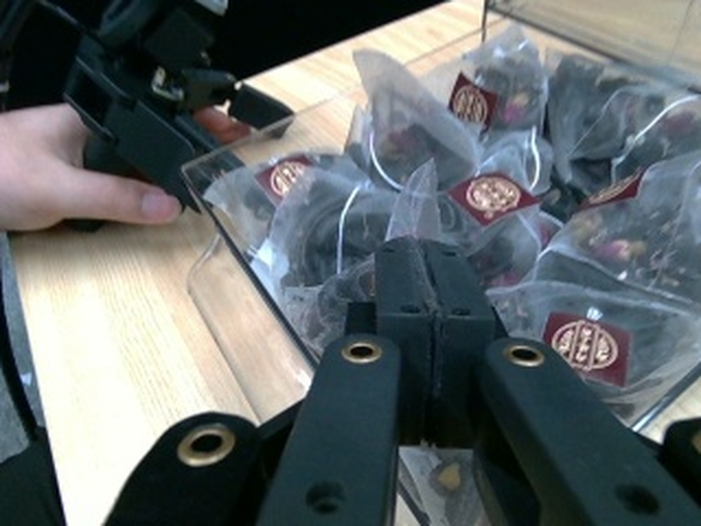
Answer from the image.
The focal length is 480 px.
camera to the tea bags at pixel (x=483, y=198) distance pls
137 mm
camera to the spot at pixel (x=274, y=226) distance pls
157 mm
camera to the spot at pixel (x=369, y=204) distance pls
144 mm
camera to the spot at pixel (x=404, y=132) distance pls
155 mm
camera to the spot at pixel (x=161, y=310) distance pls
253 mm
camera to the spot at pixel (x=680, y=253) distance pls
119 mm
